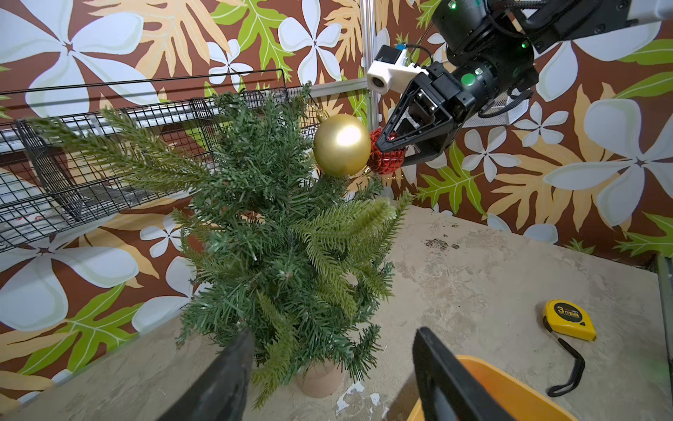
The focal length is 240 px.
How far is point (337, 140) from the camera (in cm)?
21.4
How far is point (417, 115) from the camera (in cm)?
28.5
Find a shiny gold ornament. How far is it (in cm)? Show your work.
Pixel: (342, 144)
Edge pixels: (314, 145), (370, 145)
Span in the image = 370 − 314 = 56 px
Real span ≈ 5.3 cm
Depth = focal length × real span / span in the image = 240 × 5.3 / 56 = 22.7 cm
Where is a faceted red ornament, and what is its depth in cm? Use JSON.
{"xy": [386, 162], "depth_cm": 28.7}
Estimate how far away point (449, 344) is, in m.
0.397
